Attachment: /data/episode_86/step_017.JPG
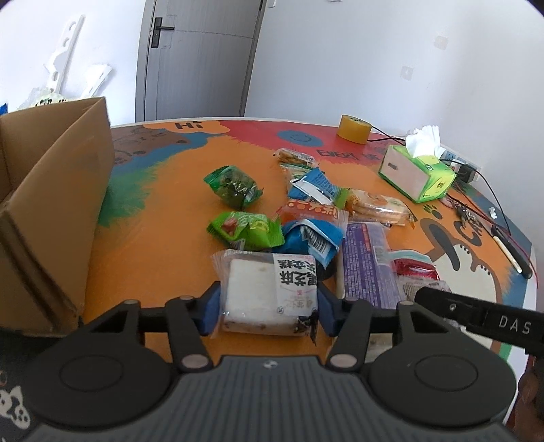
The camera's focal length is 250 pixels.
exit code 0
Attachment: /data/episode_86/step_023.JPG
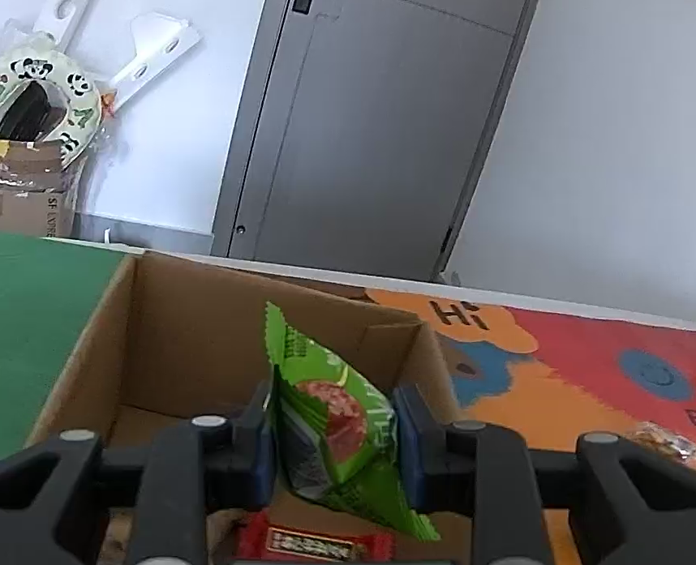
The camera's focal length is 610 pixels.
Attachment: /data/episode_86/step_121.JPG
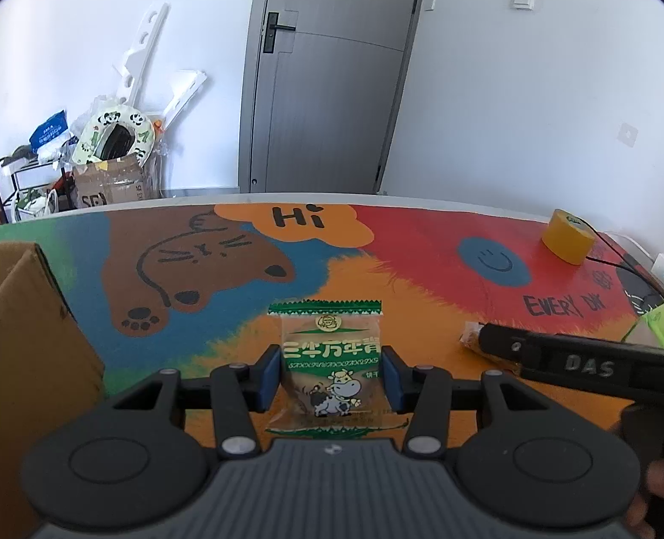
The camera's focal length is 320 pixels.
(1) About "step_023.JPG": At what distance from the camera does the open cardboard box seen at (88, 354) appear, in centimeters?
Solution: I'd estimate 21 cm.
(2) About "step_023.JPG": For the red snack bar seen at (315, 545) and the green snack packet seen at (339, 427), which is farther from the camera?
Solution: The red snack bar sits farther back.
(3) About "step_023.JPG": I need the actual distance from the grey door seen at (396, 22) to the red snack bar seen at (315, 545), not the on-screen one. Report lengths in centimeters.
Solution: My estimate is 178 cm.
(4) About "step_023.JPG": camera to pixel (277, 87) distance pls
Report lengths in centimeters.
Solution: Around 178 cm.
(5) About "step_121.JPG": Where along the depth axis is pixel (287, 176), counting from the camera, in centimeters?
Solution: About 175 cm.
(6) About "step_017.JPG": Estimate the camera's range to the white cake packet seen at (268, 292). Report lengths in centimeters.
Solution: Maybe 14 cm.
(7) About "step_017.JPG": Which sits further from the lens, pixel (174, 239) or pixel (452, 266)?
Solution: Pixel (452, 266), by depth.
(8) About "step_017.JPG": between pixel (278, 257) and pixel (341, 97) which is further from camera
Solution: Pixel (341, 97), by depth.
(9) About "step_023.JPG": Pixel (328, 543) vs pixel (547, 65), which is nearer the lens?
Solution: Pixel (328, 543), it seems.
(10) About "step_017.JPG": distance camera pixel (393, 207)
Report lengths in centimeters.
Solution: Around 27 cm.
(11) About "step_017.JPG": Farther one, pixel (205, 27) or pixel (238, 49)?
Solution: My answer is pixel (238, 49).
